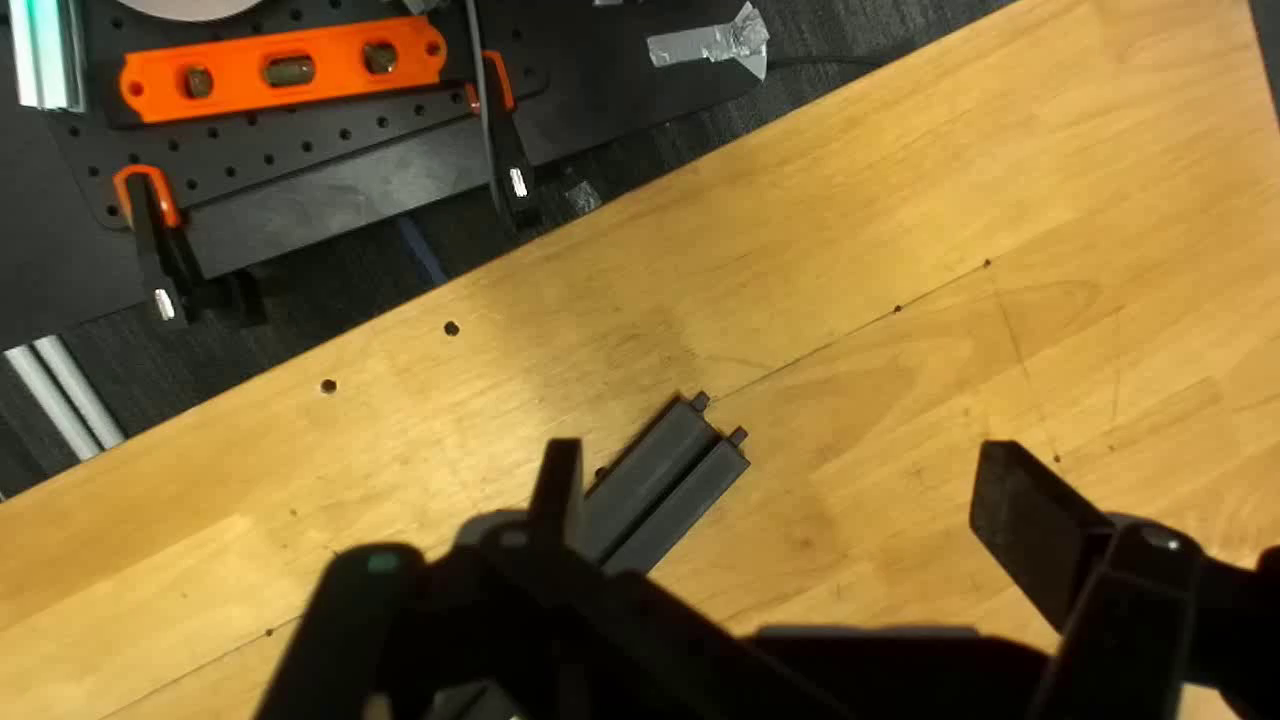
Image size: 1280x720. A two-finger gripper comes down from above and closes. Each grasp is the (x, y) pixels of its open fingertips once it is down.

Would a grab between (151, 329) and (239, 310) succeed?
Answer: Yes

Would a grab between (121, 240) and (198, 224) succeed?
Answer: Yes

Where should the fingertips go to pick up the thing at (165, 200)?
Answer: [[137, 274], [202, 251]]

